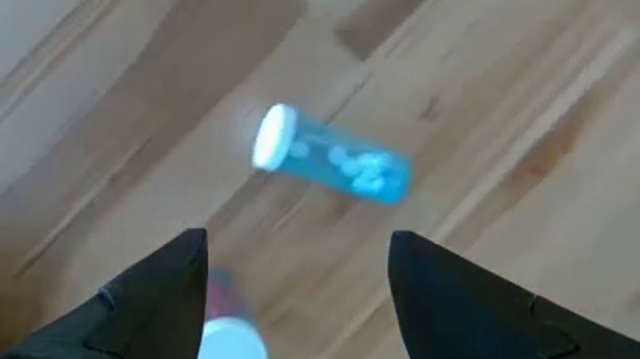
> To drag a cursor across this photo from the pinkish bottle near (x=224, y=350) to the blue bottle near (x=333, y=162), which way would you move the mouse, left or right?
right
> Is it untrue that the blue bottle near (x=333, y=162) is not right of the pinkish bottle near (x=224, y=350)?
yes
